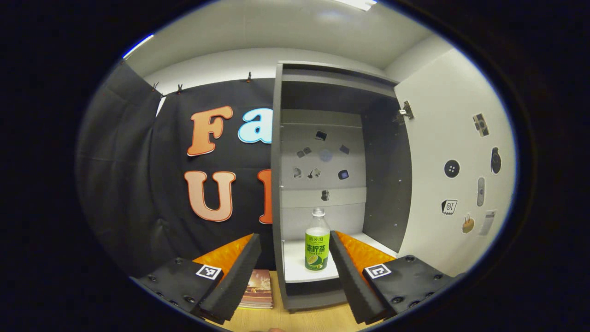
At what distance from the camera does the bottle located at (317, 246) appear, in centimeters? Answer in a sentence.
The distance between the lens and the bottle located at (317, 246) is 29.3 cm.

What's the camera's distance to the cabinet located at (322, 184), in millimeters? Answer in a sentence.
The cabinet located at (322, 184) is at a depth of 557 mm.

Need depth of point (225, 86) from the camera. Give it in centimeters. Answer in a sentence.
Point (225, 86) has a depth from the camera of 78.7 cm.

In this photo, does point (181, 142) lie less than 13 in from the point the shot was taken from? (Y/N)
N.

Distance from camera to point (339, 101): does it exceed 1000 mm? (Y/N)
N.

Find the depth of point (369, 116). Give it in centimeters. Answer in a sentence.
Seen from the camera, point (369, 116) lies at a depth of 52.3 cm.

